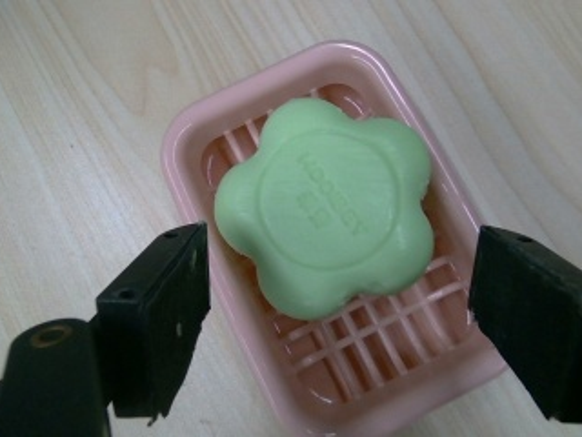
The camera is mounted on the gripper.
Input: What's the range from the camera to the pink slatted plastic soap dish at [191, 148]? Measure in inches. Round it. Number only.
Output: 5
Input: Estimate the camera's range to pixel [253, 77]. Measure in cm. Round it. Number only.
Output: 14
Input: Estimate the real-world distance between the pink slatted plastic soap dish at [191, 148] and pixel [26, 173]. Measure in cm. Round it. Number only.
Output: 9
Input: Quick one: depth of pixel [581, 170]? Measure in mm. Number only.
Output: 157
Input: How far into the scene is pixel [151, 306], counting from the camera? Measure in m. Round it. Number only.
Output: 0.07
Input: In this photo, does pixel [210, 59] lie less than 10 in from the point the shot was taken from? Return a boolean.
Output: true
